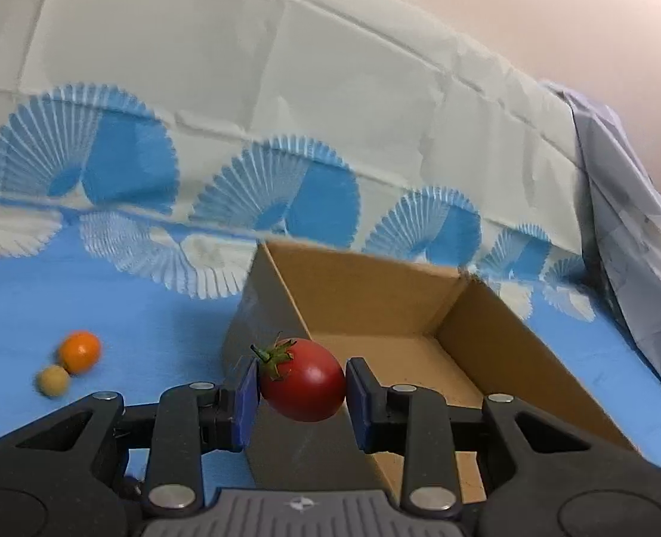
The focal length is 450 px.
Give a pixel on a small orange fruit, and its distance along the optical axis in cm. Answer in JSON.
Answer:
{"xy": [79, 351], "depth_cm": 33.0}

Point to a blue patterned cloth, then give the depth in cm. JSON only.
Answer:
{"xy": [19, 302], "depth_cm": 36.3}

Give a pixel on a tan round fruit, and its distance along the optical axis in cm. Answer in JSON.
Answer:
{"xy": [53, 382], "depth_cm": 30.1}

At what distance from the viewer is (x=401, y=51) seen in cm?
65.5

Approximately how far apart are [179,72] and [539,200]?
2.661ft

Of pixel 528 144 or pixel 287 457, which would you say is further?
pixel 528 144

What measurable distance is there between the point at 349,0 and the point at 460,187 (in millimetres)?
406

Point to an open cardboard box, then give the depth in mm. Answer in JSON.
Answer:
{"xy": [437, 333], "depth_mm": 574}

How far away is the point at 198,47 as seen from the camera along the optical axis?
0.511m

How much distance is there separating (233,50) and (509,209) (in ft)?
2.160

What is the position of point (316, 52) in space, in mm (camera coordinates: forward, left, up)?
(590, 17, 312)

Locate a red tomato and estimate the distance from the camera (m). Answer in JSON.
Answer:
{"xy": [304, 380], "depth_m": 0.144}

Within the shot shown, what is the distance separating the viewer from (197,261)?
55.3cm

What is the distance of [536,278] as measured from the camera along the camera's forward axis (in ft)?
3.445

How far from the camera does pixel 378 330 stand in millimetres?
530

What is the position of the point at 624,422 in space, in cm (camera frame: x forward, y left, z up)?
(61.3, -51.5, -26.7)

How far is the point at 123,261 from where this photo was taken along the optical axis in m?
0.495

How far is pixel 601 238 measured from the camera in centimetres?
108.0

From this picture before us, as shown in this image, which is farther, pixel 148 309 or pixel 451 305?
pixel 451 305

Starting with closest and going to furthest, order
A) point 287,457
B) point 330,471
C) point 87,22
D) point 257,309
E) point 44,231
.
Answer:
point 330,471 < point 287,457 < point 257,309 < point 87,22 < point 44,231

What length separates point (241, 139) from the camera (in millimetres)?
586

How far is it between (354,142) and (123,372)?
482 mm
